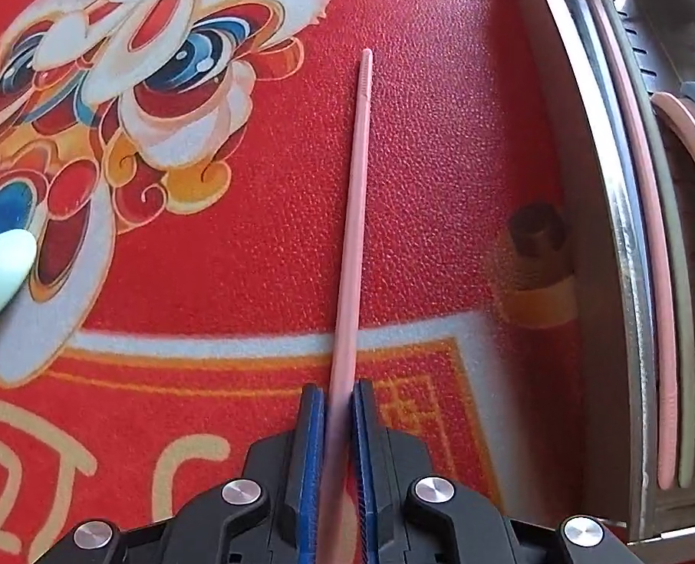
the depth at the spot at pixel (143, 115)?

172 mm

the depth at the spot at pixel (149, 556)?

67 mm

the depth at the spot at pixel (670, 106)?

148 mm

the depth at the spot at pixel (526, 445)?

121 mm

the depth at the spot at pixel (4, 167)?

169 mm

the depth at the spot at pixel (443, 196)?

151 mm

